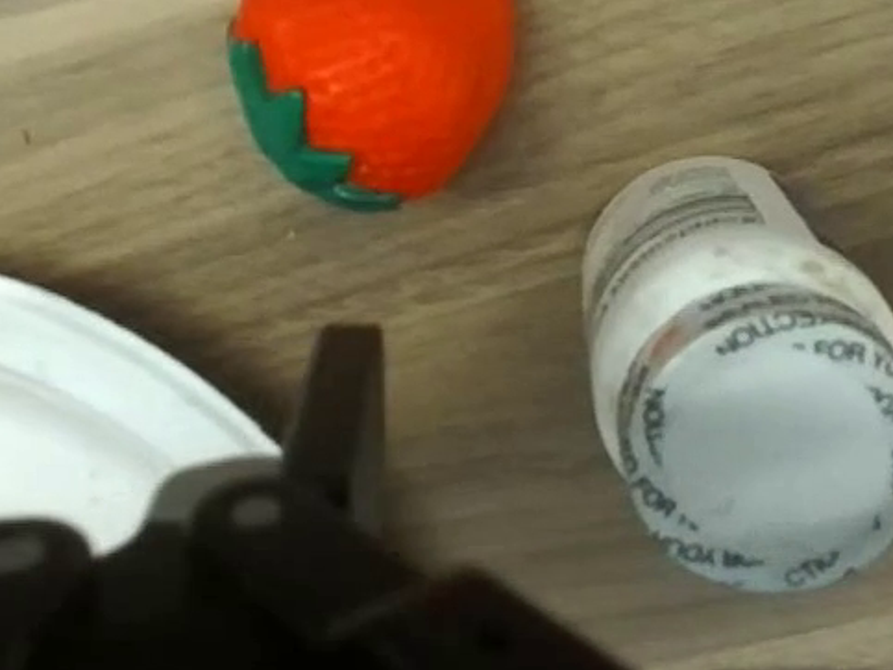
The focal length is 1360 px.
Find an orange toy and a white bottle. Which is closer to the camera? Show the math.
Orange toy: pixel (398, 54), depth: about 21.0 cm
White bottle: pixel (768, 424), depth: about 17.4 cm
Depths: 17.4 < 21.0
Closer: white bottle
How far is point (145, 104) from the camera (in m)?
0.254
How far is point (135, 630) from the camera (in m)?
0.109
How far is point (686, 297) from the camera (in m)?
0.186
